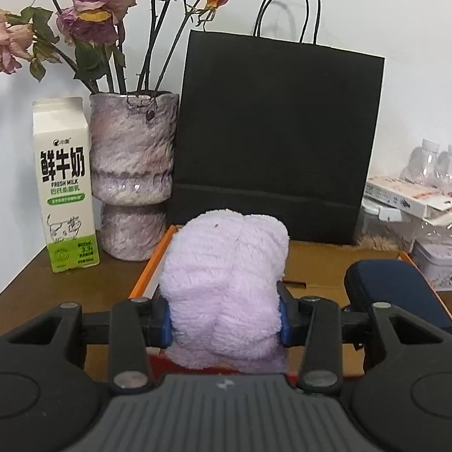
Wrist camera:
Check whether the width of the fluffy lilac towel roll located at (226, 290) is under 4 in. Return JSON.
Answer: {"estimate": true}
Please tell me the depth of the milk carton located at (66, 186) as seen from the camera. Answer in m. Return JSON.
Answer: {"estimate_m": 0.376}
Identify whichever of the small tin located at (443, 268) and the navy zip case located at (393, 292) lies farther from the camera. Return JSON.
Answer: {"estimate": "small tin"}
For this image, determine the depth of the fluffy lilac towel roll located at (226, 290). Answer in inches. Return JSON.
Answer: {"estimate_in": 4.5}
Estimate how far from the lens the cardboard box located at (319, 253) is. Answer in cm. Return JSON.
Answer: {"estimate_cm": 41.9}
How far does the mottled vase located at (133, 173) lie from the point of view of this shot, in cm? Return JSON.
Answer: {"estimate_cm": 39.7}
